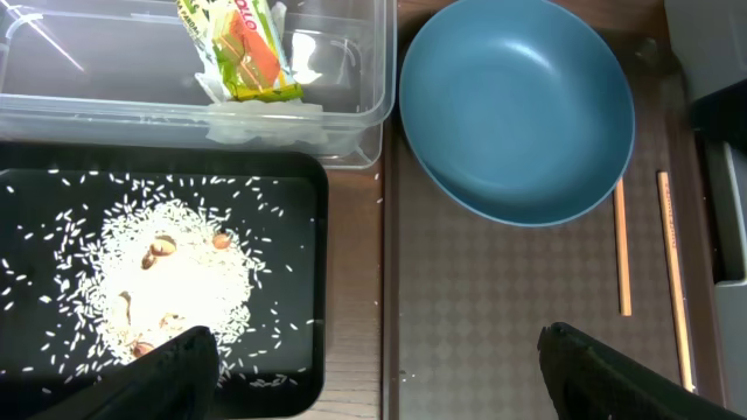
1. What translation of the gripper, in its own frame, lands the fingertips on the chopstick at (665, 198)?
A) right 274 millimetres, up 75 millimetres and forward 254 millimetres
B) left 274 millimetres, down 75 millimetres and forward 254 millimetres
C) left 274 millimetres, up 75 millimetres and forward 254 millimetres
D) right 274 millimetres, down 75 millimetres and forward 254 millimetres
D)
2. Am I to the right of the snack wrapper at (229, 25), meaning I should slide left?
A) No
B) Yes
B)
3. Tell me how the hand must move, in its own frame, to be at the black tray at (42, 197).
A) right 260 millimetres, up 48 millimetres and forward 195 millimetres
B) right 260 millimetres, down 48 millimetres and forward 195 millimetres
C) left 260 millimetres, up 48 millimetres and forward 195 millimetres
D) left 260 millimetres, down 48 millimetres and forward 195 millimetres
D)
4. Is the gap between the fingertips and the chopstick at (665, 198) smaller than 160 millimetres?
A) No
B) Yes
A)
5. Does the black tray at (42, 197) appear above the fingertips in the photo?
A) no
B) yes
B)
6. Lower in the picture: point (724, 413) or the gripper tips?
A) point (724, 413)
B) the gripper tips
A)
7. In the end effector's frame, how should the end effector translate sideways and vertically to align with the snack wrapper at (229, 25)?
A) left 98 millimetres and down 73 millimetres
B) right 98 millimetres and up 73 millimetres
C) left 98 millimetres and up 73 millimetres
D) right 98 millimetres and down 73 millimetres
C)
